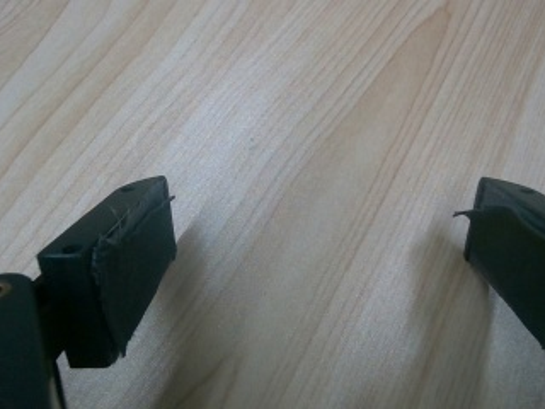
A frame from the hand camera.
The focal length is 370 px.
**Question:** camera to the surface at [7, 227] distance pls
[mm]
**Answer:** 108

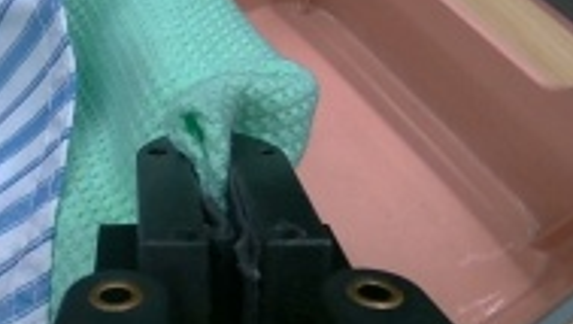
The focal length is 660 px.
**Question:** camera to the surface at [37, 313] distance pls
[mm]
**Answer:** 93

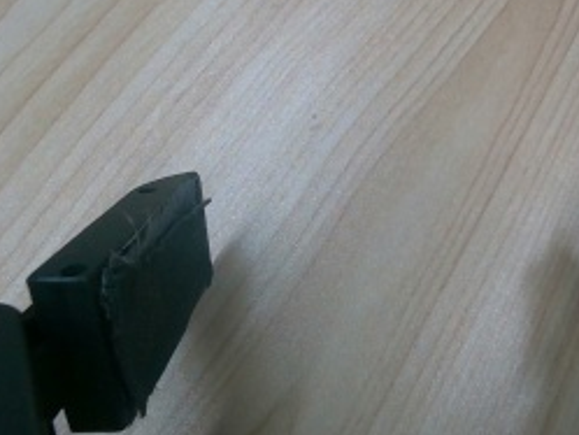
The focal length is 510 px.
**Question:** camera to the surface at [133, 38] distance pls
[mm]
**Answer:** 134

